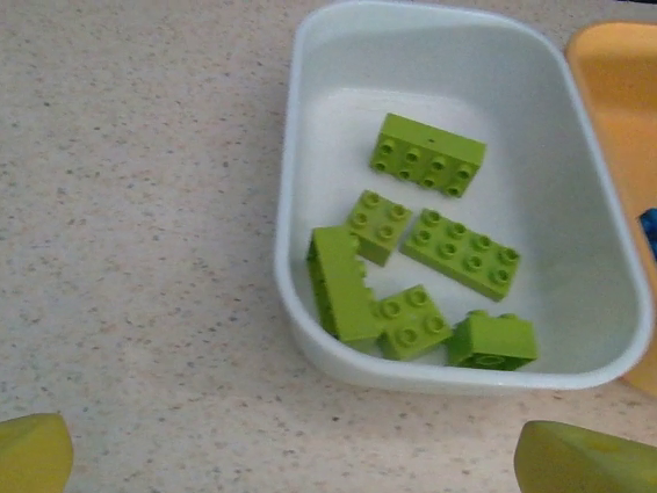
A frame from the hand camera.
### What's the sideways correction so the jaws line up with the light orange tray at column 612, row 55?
211 mm right

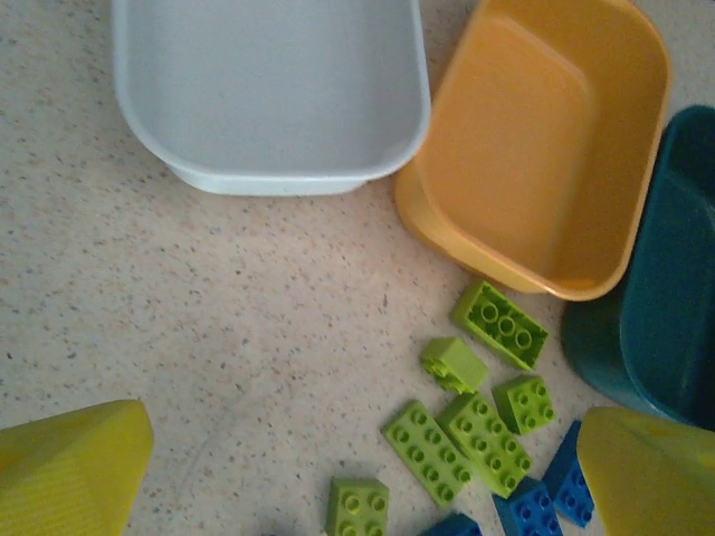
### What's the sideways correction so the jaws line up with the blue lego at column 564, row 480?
139 mm right

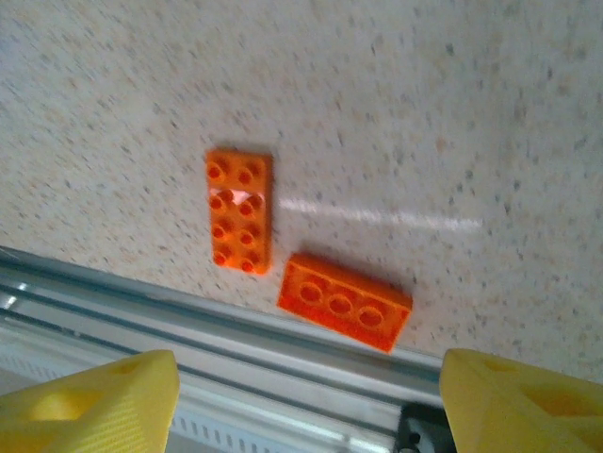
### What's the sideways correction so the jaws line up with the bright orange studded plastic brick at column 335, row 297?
15 mm right

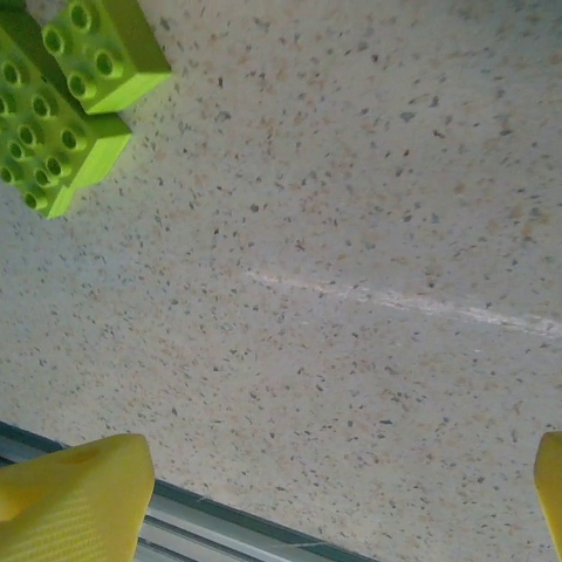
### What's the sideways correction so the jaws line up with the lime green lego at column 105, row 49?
80 mm left

